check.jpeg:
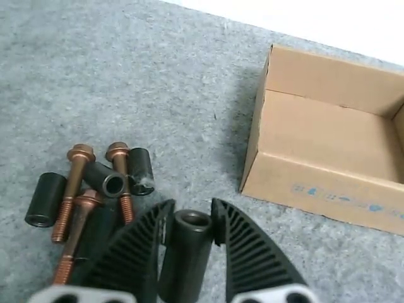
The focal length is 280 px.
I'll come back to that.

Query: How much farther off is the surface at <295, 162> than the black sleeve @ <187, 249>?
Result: 7 cm
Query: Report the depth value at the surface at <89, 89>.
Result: 29 cm
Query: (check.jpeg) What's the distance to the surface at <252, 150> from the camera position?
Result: 21 cm
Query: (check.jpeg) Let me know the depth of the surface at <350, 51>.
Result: 42 cm
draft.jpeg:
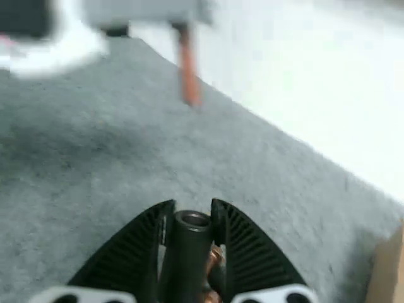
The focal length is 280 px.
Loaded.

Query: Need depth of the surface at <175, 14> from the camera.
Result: 14 cm
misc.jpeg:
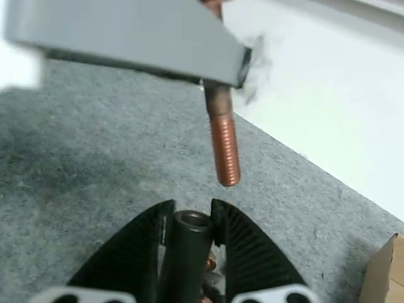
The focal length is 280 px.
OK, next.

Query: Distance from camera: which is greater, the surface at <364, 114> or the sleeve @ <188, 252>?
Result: the surface at <364, 114>
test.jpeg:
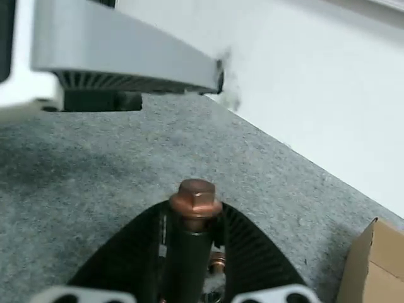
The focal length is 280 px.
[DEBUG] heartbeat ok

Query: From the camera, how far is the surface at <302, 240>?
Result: 32 cm
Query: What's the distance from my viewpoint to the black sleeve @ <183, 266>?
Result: 12 cm
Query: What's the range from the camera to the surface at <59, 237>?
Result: 24 cm
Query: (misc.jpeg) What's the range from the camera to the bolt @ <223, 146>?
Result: 11 cm
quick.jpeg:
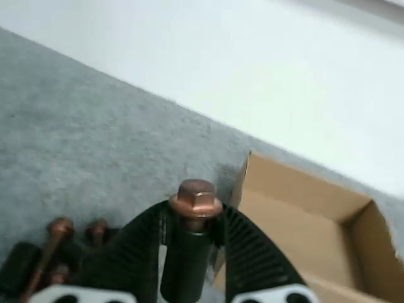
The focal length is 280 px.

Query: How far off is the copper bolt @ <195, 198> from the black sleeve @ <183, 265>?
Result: 3 cm
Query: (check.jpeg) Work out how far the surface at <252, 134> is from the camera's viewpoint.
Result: 25 cm
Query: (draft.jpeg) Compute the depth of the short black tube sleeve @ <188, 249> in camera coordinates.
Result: 12 cm
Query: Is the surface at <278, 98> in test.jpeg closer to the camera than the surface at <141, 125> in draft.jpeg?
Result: no
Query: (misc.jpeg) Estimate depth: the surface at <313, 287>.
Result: 28 cm
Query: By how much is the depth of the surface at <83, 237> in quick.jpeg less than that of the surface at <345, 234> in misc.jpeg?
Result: 12 cm
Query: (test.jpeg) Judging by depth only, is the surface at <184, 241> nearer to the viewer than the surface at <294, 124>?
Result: yes
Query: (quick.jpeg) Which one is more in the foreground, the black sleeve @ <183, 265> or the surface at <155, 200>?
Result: the black sleeve @ <183, 265>
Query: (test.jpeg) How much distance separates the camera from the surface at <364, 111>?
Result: 43 cm
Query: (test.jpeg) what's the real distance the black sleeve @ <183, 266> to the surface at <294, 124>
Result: 42 cm
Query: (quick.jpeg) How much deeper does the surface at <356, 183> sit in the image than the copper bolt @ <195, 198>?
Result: 35 cm
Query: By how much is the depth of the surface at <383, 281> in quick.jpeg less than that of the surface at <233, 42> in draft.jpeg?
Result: 28 cm
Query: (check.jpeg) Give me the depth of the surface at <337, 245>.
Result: 21 cm
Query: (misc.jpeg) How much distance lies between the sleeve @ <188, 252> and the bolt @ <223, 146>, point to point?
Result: 5 cm
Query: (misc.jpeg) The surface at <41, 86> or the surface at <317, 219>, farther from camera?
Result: the surface at <41, 86>
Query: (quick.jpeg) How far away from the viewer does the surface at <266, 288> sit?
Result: 8 cm
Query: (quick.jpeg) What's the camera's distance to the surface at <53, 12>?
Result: 50 cm
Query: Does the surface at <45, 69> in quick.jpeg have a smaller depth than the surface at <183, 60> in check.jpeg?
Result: no
